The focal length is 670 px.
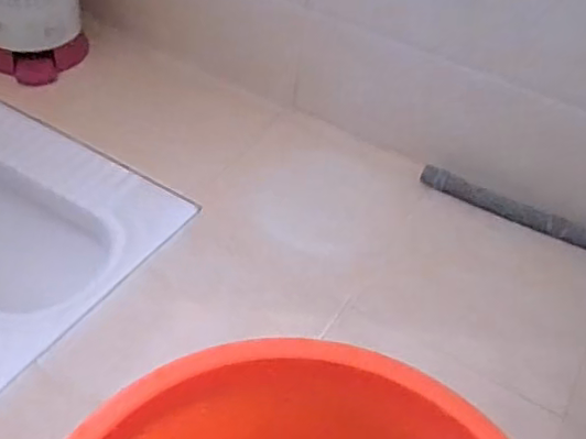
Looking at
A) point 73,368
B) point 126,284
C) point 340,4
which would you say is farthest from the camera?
point 340,4

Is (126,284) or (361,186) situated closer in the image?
(126,284)

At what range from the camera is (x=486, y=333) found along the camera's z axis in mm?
1034

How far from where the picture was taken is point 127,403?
1.569 feet

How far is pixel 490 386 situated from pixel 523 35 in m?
0.53

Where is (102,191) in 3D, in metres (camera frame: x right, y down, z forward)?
(-0.324, -0.048, 1.139)

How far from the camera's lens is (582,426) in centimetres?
89.9

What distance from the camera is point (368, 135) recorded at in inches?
48.56

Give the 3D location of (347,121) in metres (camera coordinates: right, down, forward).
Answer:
(0.103, -0.186, 1.247)

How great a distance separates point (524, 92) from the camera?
1.07 metres

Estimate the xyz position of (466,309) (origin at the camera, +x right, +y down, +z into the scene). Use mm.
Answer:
(279, 144, 1078)

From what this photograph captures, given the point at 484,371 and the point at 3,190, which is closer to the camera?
the point at 484,371

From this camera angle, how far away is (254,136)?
52.19 inches

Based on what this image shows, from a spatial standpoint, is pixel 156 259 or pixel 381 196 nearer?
pixel 156 259

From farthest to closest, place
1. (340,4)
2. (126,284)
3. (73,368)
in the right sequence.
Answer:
(340,4) > (126,284) > (73,368)

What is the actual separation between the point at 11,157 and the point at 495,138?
847mm

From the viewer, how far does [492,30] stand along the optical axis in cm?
103.8

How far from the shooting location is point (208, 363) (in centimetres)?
50.5

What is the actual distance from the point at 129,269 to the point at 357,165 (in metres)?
0.47

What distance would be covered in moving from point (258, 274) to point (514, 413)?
0.41m

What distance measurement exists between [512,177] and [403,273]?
0.817ft

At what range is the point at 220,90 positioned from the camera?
1335mm

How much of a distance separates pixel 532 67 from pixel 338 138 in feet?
1.23
